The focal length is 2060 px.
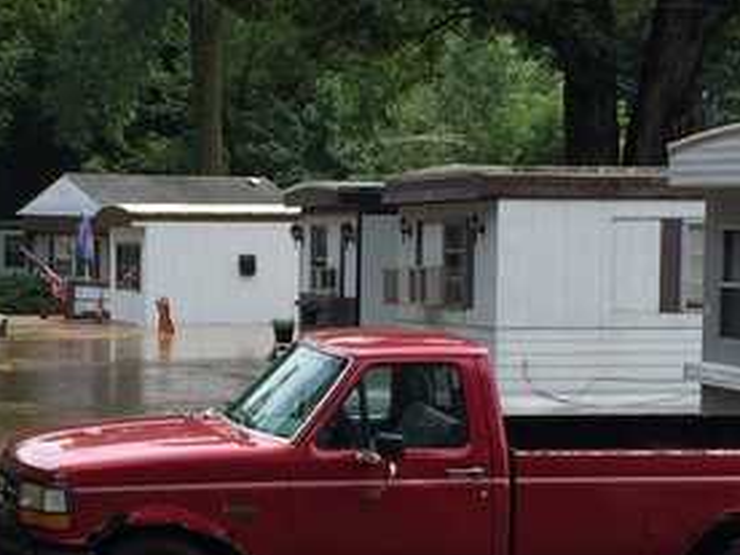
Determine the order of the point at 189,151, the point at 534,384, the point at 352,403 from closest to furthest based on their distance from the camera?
the point at 352,403, the point at 534,384, the point at 189,151

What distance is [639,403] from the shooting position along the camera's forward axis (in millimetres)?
26496

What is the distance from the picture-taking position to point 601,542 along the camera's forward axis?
508 inches

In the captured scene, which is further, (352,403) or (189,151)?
(189,151)

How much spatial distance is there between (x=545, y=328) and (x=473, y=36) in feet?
42.4

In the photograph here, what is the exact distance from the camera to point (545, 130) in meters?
67.4

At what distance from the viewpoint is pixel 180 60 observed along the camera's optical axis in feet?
243

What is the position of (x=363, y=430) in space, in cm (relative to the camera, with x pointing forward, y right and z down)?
(1242, -5, 92)

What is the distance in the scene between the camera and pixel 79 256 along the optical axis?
5149 cm

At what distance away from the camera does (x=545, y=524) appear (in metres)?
12.8

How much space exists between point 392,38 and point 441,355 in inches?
970

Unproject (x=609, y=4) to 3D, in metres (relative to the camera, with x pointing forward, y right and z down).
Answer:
(34.97, 4.01, -4.60)

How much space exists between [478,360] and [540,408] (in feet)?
42.6

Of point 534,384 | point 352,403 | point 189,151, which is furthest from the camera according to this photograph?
point 189,151

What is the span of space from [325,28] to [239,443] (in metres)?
24.8

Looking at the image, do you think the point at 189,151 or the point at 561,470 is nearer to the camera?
the point at 561,470

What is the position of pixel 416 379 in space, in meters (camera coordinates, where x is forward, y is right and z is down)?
(12.53, 0.28, 0.62)

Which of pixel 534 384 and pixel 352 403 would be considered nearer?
pixel 352 403

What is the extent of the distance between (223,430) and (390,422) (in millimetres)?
1076

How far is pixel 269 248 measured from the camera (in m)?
49.9

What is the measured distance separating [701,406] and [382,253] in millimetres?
10906

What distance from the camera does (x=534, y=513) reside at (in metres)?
12.7

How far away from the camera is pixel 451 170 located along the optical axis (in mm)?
28023
